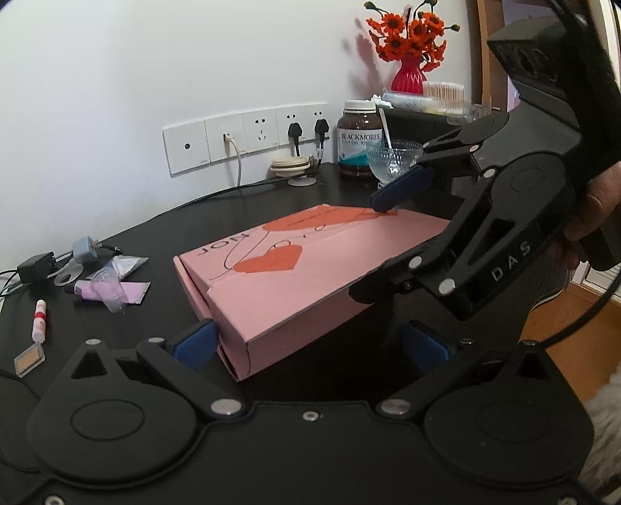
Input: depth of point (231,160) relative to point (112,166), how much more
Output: 0.157 m
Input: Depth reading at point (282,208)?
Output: 0.475 m
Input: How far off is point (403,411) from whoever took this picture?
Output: 0.057 m
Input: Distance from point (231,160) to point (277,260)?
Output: 0.463 m
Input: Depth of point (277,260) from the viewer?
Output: 0.175 m
